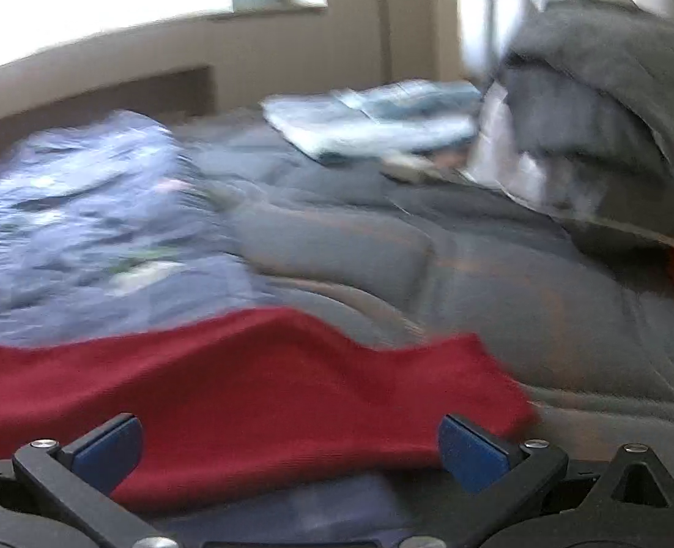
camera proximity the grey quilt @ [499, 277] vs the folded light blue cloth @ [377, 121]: The grey quilt
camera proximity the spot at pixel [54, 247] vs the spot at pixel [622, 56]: The spot at pixel [622, 56]
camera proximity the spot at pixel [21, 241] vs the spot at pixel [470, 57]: The spot at pixel [21, 241]
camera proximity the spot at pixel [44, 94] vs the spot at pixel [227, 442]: The spot at pixel [227, 442]
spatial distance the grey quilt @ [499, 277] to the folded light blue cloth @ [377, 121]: 23.8 inches
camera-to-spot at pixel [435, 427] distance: 8.4 inches
